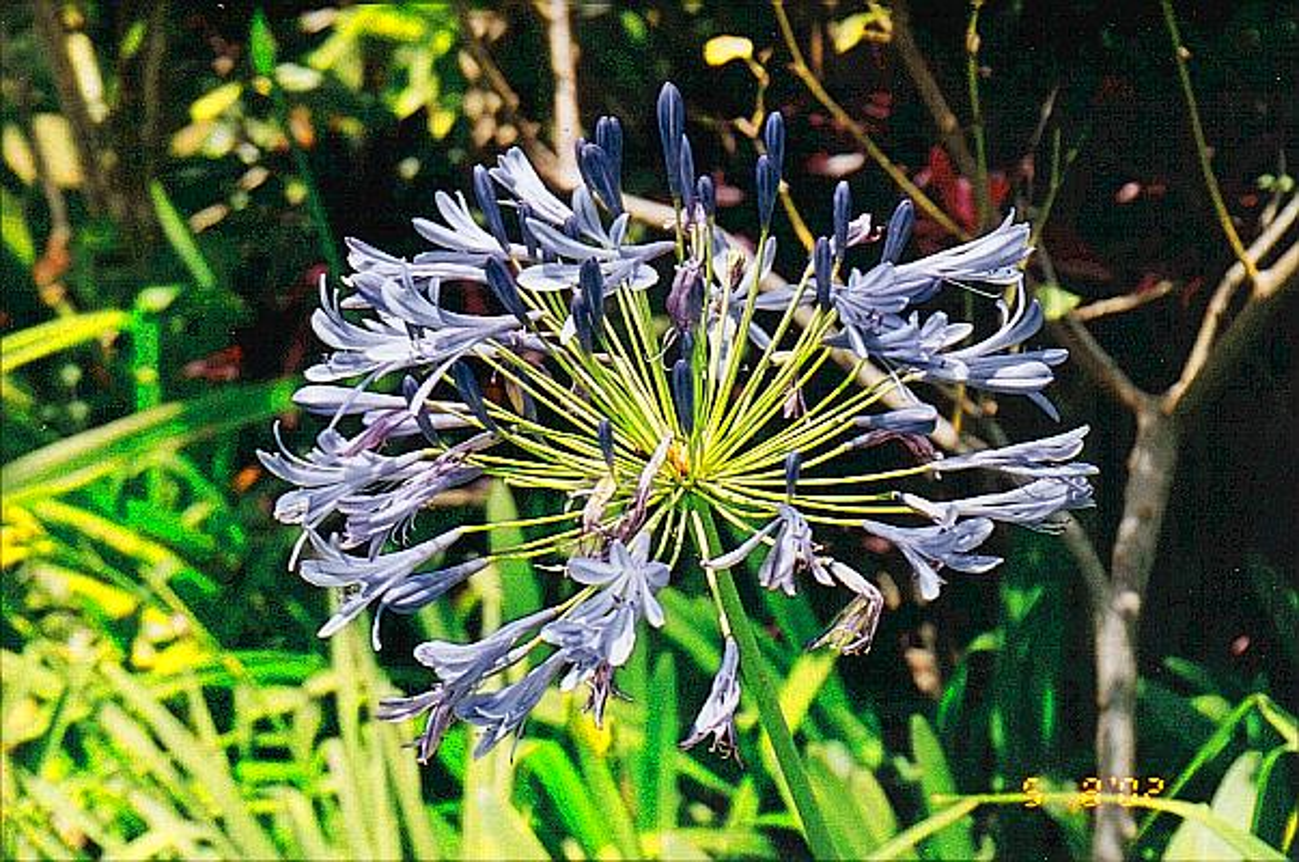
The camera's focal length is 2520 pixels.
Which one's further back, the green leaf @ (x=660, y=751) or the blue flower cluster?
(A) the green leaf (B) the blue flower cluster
(A) the green leaf
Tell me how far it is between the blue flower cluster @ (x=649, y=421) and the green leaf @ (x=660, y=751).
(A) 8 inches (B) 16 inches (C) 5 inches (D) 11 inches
(B) 16 inches
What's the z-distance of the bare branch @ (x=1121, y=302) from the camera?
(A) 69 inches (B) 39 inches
(B) 39 inches
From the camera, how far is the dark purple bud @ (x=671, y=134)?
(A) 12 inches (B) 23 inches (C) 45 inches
(B) 23 inches
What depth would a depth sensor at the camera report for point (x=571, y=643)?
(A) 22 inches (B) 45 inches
(A) 22 inches
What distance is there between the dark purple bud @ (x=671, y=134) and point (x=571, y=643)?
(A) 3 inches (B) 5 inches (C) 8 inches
(B) 5 inches
